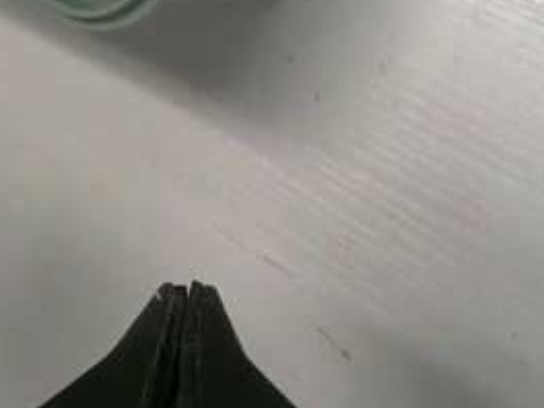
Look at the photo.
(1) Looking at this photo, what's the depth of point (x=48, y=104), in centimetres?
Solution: 32.8 cm
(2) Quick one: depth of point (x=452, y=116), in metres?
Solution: 0.272 m
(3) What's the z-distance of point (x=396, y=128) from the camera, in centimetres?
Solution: 27.9 cm
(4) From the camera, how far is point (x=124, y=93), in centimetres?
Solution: 31.5 cm
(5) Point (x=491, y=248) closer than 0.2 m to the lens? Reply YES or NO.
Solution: NO
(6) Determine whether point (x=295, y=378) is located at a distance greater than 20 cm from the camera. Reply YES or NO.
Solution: YES
